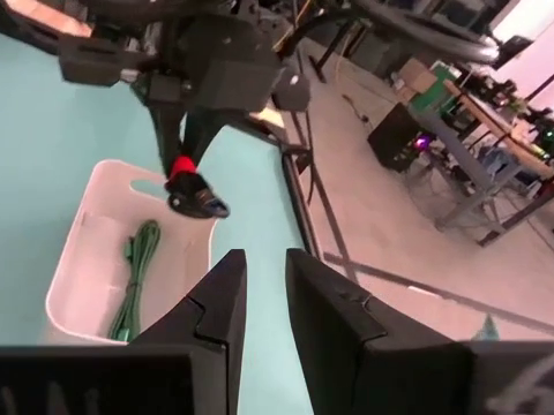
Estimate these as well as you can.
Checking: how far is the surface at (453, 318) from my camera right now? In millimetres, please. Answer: Roughly 2464 millimetres.
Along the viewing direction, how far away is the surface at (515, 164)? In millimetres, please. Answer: It's about 2991 millimetres away.
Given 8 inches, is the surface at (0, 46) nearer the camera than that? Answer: No
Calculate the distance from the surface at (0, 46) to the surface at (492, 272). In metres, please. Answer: They're about 3.545 metres apart.
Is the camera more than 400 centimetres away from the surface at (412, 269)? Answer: No
